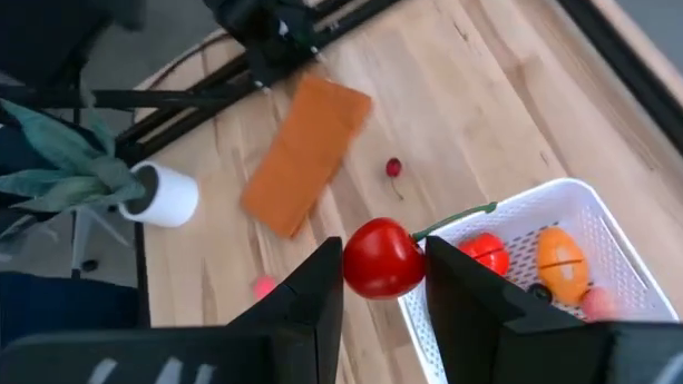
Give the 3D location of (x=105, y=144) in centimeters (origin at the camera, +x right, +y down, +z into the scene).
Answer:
(-30.8, -6.3, 48.0)

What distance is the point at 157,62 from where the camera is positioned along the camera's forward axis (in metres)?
2.276

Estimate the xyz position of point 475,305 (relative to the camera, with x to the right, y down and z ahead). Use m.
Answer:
(0.025, 0.021, 0.067)

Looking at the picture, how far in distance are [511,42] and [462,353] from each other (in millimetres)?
476

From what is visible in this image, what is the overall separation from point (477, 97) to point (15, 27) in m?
2.993

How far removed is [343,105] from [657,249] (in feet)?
1.302

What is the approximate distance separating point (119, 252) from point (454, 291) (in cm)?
216.8

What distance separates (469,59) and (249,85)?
35.1 cm

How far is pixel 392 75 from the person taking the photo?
0.510 m

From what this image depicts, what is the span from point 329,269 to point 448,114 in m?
0.419

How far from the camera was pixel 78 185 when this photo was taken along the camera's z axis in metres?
0.458

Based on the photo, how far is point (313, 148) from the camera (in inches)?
20.70

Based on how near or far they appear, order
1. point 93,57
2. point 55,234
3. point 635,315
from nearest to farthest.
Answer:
point 635,315
point 55,234
point 93,57

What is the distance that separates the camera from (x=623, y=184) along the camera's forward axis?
35.8cm

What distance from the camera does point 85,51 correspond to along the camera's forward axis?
2632 millimetres

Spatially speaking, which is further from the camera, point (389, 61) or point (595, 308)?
point (389, 61)

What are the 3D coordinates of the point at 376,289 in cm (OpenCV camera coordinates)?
(1.0, 2.7, 10.0)

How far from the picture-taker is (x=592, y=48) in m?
0.405

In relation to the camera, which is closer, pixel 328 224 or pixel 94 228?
pixel 328 224

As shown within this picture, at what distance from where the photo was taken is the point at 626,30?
15.26 inches

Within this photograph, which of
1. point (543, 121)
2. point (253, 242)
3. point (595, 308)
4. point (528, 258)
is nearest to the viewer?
point (595, 308)

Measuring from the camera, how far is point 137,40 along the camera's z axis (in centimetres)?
243.7

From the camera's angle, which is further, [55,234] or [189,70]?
[55,234]
